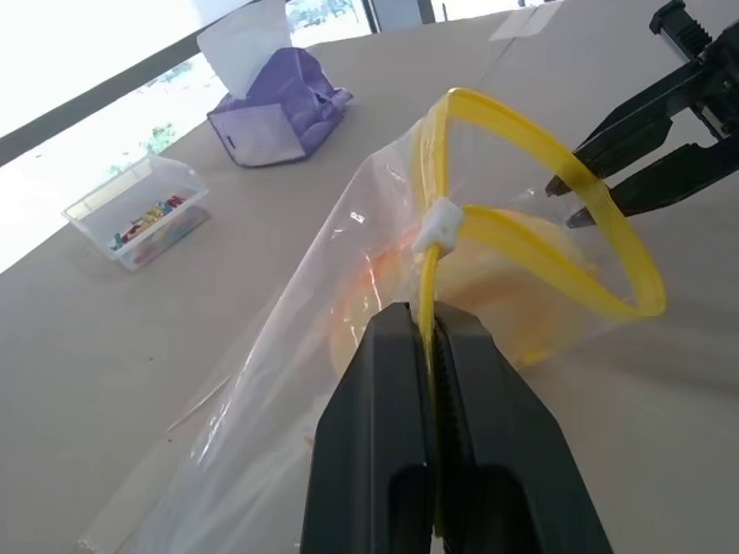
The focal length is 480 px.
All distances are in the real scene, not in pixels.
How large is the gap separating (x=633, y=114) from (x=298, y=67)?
34.5 centimetres

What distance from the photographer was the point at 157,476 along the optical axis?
0.232 metres

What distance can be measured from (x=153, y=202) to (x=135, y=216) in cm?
2.1

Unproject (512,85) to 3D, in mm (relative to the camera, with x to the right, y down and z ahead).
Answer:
(128, -173, 430)

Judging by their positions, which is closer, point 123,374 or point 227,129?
point 123,374

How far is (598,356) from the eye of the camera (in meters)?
0.200

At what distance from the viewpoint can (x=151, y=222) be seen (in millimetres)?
432

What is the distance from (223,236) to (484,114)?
0.956ft

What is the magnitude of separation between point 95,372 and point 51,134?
0.536 m

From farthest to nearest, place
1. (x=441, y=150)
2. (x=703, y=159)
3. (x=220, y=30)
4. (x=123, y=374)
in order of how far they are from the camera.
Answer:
1. (x=220, y=30)
2. (x=123, y=374)
3. (x=703, y=159)
4. (x=441, y=150)

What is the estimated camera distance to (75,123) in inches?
27.70

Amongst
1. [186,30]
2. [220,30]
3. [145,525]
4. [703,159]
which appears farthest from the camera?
[186,30]

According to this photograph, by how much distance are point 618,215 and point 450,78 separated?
1.145ft

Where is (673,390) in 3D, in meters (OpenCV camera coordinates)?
(0.116, 0.043, 0.180)

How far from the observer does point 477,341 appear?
0.245 feet

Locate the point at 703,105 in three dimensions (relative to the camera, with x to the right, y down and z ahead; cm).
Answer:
(13.1, -6.8, 18.6)

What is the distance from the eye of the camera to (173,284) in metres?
0.368

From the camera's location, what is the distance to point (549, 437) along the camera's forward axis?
0.208ft

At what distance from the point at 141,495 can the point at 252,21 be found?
1.328ft

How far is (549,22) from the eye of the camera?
516mm

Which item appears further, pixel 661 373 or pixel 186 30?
pixel 186 30

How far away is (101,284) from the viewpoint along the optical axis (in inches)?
15.96
